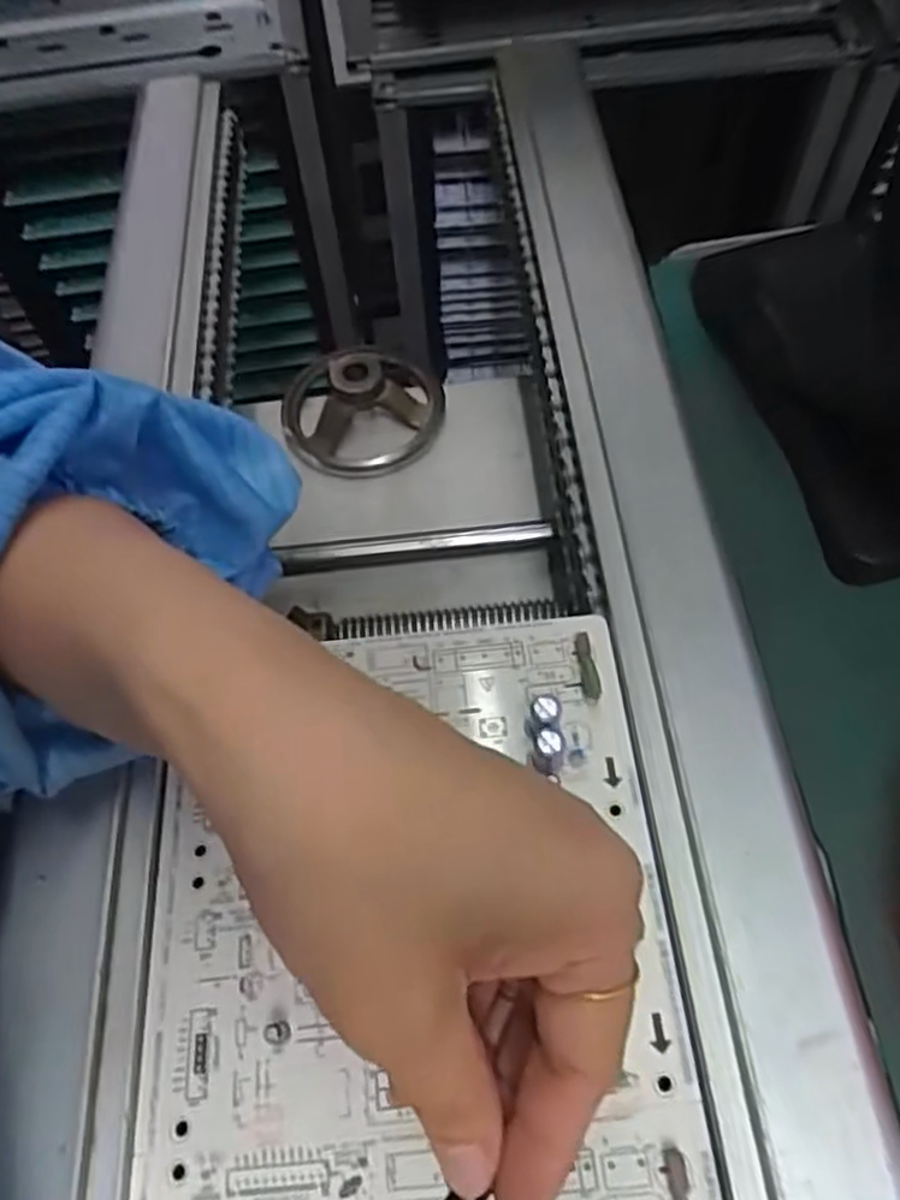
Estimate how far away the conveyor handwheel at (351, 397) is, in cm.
47.3
